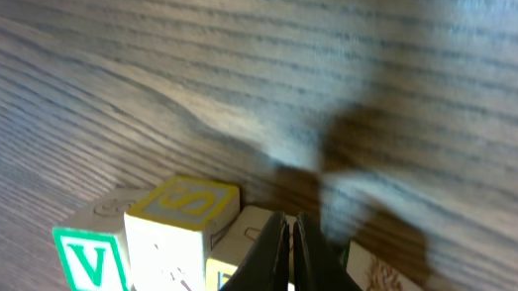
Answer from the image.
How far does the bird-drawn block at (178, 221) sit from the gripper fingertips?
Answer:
36 millimeters
